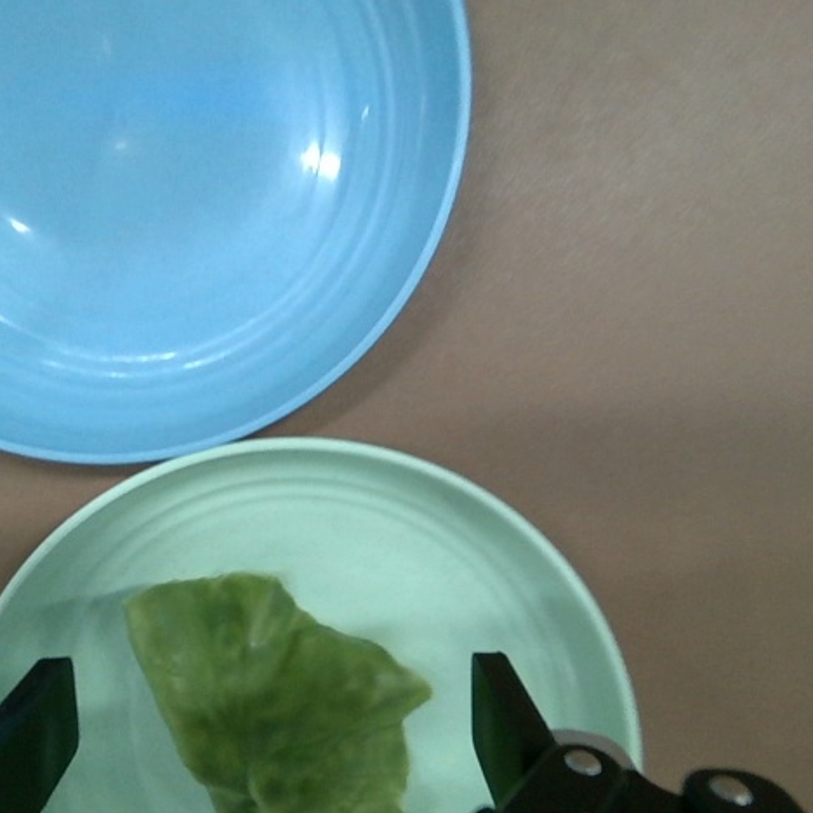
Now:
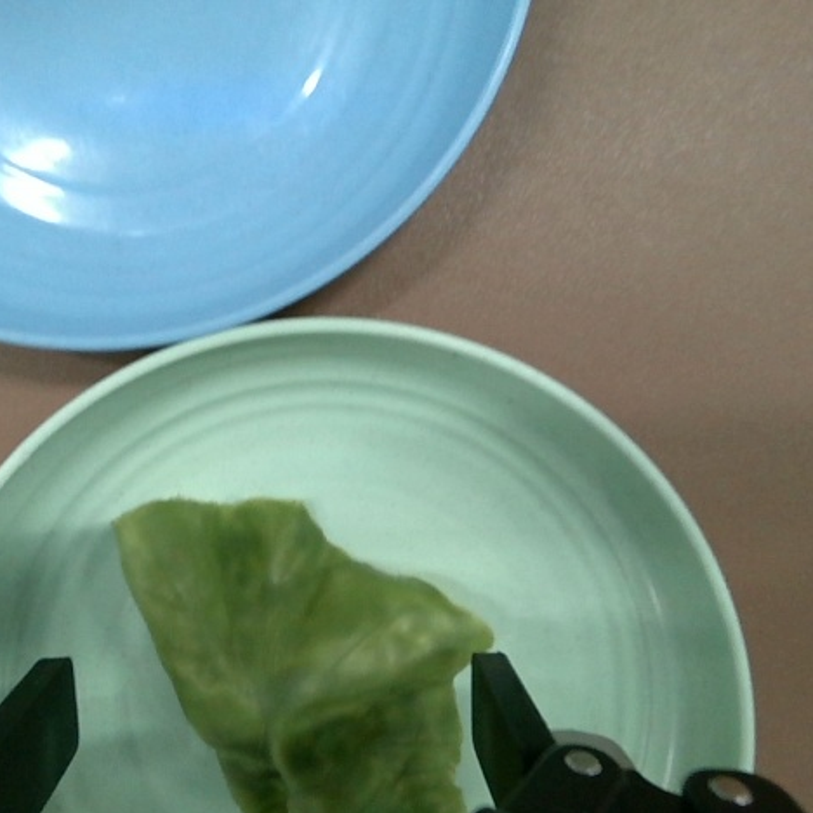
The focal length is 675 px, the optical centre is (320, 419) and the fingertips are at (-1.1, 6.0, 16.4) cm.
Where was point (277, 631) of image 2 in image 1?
[255, 686]
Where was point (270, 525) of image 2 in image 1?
[250, 597]
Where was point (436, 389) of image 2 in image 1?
[388, 486]
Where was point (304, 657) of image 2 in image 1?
[277, 708]
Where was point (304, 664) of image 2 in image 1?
[277, 713]
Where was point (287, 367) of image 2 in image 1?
[264, 468]
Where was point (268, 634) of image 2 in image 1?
[248, 689]
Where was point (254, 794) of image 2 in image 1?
out of view
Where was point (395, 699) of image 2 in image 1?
[351, 740]
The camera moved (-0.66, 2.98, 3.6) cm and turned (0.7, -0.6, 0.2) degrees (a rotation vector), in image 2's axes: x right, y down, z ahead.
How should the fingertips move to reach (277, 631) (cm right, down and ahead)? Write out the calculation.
Match in image 1: (255, 686)
Lens distortion: small
Corrected for the turn = (255, 686) rotated by (-0.7, 0.6, -0.2) degrees = (263, 696)
Shift in y = 696 - 631 = 65 px
Pixels from centre = 696 - 419 = 277 px
Depth = (focal length × move down - pixels from centre × move ahead) / shift = (675 × 2.98 - 277 × 3.6) / 65 = (2011.5 - 997.2) / 65 = 1014.3 / 65 = 15.6 cm
Right of the camera = (x - centre x) × depth / focal length = (277 - 320) × 15.6 / 675 = -1.0 cm
Down from the camera = (y - centre y) × depth / focal length = (631 - 419) × 15.6 / 675 = 4.9 cm
From the fingertips = (right, down, depth) - fingertips = (-1.0, 4.9, 15.6) - (-1.1, 6.0, 16.4) = (0.1, -1.1, -0.8) cm
Would the fingertips close on that exact spot? maybe
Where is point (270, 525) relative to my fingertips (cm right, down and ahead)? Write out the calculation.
Match in image 1: (250, 597)
Lens distortion: small
Corrected for the turn = (250, 597) rotated by (-0.7, 0.6, -0.2) degrees = (258, 606)
Shift in y = 606 - 525 = 81 px
Pixels from centre = 606 - 419 = 187 px
Depth = (focal length × move down - pixels from centre × move ahead) / shift = (675 × 2.98 - 187 × 3.6) / 81 = (2011.5 - 673.2) / 81 = 1338.3 / 81 = 16.5 cm
Right of the camera = (x - centre x) × depth / focal length = (270 - 320) × 16.5 / 675 = -1.2 cm
Down from the camera = (y - centre y) × depth / focal length = (525 - 419) × 16.5 / 675 = 2.6 cm
From the fingertips = (right, down, depth) - fingertips = (-1.2, 2.6, 16.5) - (-1.1, 6.0, 16.4) = (-0.1, -3.4, 0.1) cm
Would the fingertips close on that exact spot? no
